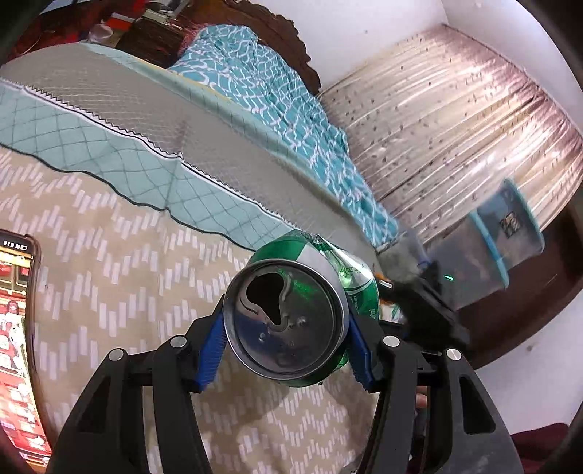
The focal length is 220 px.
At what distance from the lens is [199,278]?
0.565 ft

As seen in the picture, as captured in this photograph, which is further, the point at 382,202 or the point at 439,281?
the point at 382,202

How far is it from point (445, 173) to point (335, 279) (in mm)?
1714

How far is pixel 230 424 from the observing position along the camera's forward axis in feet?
0.392

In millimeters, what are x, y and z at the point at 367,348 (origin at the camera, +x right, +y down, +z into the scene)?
(30, 38, 74)

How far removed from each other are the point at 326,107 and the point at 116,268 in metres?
2.511

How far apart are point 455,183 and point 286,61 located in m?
1.859

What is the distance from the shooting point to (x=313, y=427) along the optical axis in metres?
0.170

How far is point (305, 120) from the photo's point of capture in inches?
57.69

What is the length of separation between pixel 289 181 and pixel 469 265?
809 millimetres

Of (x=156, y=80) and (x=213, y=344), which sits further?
(x=156, y=80)

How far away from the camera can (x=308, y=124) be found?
1.407 metres

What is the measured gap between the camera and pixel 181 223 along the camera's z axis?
0.184 meters

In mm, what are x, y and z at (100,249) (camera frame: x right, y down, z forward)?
(-125, 3, 112)

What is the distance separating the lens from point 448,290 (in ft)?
0.691

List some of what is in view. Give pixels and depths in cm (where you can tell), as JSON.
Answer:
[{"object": "patterned blanket", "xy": [276, 94], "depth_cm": 121.8}, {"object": "beige zigzag bedspread", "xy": [128, 277], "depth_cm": 12.2}, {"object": "teal quilt", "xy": [109, 146], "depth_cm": 14.7}, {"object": "translucent blue-rimmed tub", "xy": [507, 233]}, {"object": "dented green drink can", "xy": [349, 280], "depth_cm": 12.9}, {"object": "lit phone", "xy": [16, 327]}]

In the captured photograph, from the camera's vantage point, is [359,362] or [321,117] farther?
[321,117]

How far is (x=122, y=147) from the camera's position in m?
0.161
